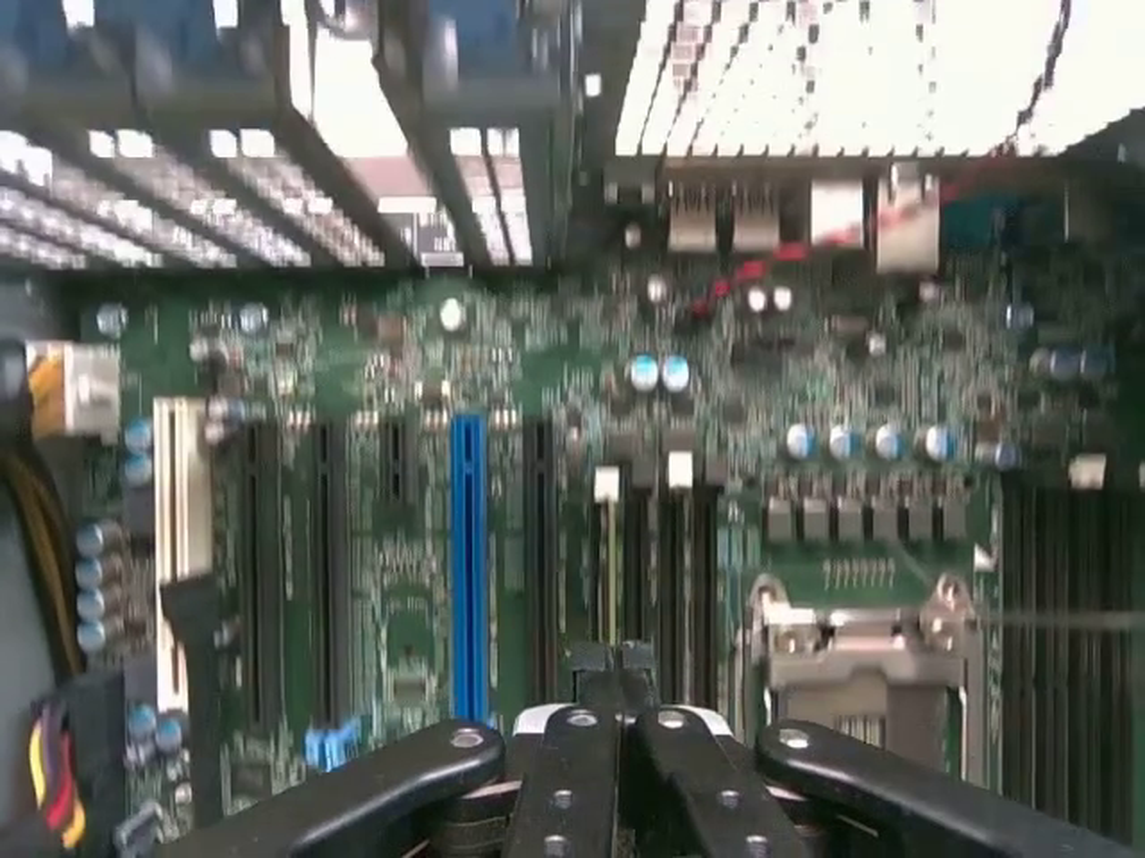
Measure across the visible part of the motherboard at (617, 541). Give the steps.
Physical span ≈ 27.0 cm
Opposite edges: (82, 559), (998, 529)
Span in the image = √((998 - 82)² + (559 - 529)²) = 916 px
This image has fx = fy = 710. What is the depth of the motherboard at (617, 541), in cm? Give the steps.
Depth = focal length · physical span / span in the image = 710 · 27.0 / 916 = 20.9 cm
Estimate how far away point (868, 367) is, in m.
0.210
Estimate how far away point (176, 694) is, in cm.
19.2
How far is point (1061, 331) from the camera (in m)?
0.211
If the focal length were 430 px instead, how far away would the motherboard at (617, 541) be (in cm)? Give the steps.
Depth = focal length · physical span / span in the image = 430 · 27.0 / 916 = 12.7 cm
